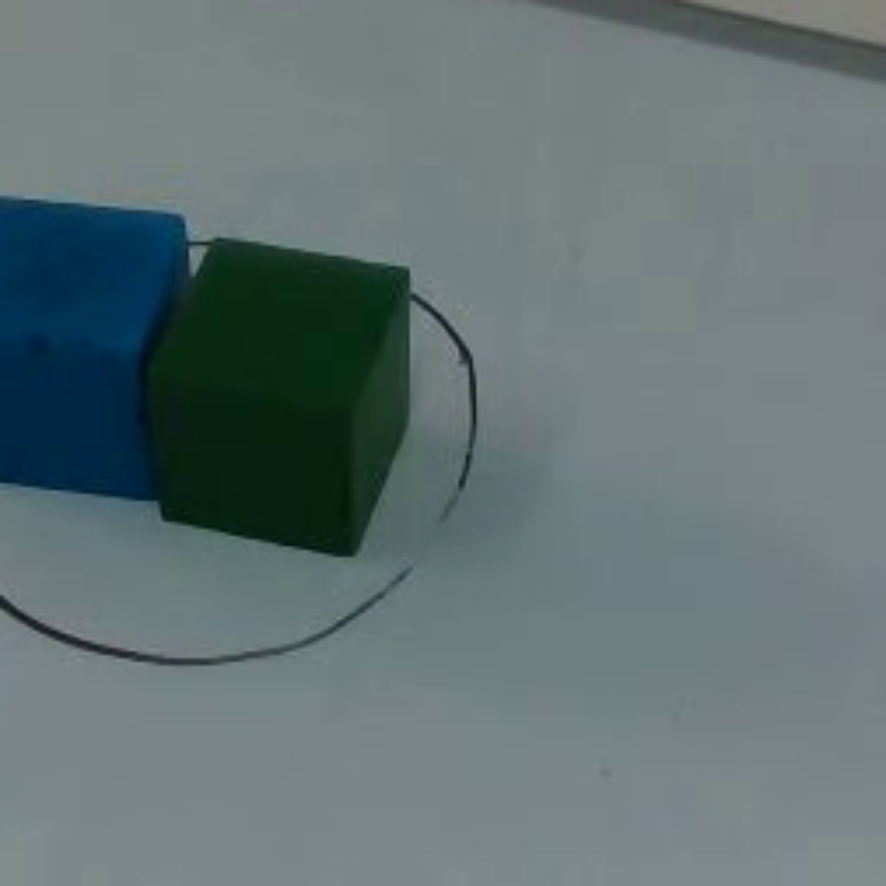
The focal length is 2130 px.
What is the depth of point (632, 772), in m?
0.456
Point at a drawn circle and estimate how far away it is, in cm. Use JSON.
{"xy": [103, 576], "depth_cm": 50.2}
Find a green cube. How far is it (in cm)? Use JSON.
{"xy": [285, 355], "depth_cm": 47.7}
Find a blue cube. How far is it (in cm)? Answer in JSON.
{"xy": [64, 292], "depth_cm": 49.3}
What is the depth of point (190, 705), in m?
0.475
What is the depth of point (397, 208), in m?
0.588
